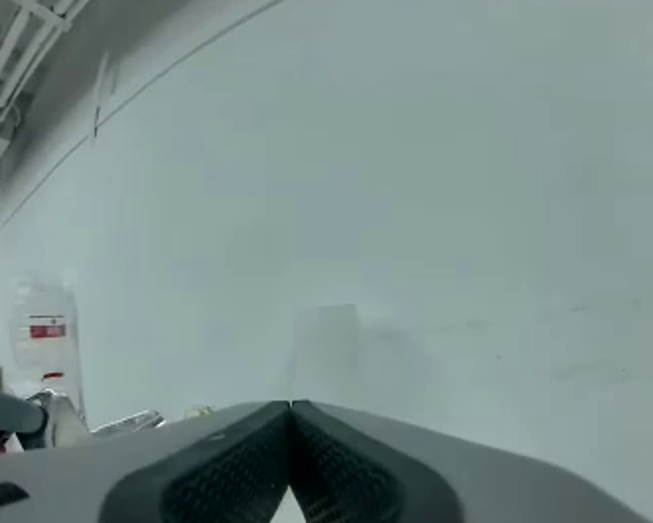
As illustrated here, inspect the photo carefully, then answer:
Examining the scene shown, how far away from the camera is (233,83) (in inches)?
35.89

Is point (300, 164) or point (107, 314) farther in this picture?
point (107, 314)

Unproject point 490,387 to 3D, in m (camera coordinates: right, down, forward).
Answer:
(0.316, 0.241, 0.519)

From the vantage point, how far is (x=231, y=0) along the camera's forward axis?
1.017 m

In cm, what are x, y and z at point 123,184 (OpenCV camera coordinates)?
(-89.8, -34.2, 112.4)

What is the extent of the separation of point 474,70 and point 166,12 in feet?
5.789

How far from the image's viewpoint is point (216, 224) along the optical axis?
0.848 m

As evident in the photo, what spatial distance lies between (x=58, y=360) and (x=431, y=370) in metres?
1.621

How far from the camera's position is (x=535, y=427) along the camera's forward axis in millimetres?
471

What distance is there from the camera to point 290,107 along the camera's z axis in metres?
0.794

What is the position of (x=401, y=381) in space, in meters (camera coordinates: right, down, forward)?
(0.156, 0.247, 0.587)

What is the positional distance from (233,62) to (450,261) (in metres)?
0.996

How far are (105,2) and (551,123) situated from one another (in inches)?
120.69

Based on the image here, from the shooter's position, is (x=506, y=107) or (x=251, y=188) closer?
(x=506, y=107)

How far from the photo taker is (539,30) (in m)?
0.535

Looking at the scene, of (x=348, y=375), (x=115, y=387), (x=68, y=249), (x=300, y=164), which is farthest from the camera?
(x=68, y=249)

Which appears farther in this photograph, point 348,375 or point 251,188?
point 251,188

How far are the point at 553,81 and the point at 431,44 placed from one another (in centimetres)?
31.0

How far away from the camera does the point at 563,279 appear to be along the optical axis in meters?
0.492

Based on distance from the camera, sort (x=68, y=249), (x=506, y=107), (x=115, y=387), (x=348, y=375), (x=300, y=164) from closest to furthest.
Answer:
(x=348, y=375) → (x=506, y=107) → (x=300, y=164) → (x=115, y=387) → (x=68, y=249)

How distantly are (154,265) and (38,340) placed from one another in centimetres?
84.9

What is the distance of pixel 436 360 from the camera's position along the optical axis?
0.567 meters

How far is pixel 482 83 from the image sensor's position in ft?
1.932
